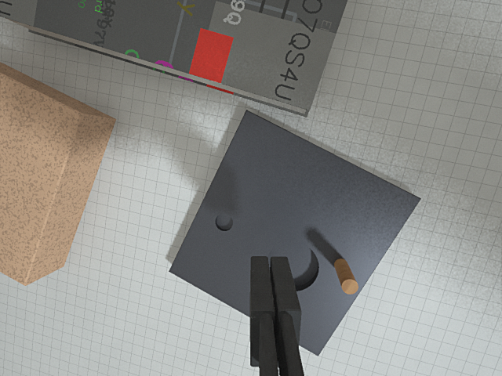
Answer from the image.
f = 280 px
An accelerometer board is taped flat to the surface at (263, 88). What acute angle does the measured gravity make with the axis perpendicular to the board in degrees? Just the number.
0
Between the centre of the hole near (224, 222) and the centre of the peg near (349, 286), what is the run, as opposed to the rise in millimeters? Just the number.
77
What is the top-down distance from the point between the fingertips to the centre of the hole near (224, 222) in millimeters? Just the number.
36
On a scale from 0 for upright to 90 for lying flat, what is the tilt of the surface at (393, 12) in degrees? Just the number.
90
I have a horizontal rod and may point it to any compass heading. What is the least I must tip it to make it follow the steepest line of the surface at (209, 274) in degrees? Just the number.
0
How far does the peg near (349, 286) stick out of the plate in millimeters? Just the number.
28
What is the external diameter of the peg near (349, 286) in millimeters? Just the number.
8
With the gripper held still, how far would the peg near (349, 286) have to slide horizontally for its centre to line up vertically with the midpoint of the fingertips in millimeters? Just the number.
42
